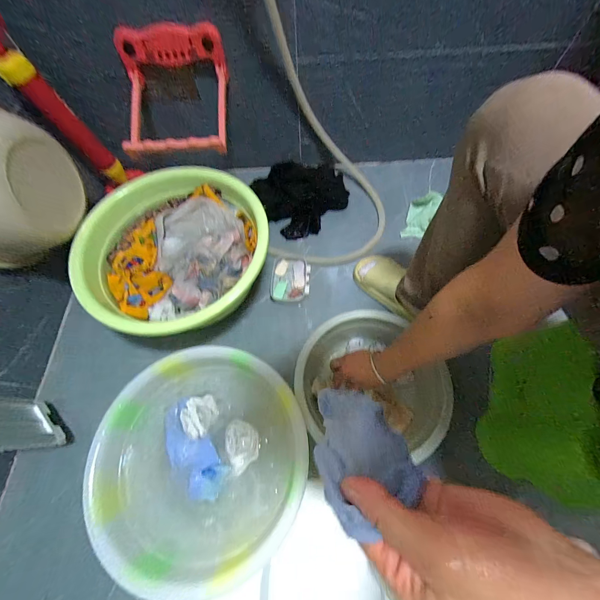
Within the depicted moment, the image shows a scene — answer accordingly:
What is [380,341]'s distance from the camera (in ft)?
1.96

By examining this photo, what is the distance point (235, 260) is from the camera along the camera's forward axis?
1.902 ft

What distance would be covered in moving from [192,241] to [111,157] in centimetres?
41.6

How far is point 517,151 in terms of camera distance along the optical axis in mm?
294

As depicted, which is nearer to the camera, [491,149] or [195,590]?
[491,149]

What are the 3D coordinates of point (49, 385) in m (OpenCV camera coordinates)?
(-0.534, 0.182, 0.590)

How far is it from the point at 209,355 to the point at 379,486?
434 mm

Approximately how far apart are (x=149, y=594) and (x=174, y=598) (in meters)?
0.04

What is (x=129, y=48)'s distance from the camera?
615 millimetres

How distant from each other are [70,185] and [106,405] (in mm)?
493

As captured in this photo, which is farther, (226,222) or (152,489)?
(226,222)

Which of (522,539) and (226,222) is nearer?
(522,539)

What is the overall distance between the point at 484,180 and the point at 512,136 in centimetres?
5.1

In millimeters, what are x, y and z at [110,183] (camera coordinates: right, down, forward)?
(-545, -334, 792)

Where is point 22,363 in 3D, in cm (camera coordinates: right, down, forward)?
(-57.6, 13.1, 57.4)

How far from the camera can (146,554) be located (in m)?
0.42

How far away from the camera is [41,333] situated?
60.6 centimetres

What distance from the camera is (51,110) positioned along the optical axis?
623 mm

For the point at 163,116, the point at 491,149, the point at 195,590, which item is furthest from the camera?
the point at 163,116

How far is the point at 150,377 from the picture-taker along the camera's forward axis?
1.725 feet

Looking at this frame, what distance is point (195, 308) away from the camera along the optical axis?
1.759 feet

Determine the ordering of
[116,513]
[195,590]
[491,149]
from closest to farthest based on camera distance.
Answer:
[491,149], [195,590], [116,513]

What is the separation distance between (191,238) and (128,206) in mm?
175
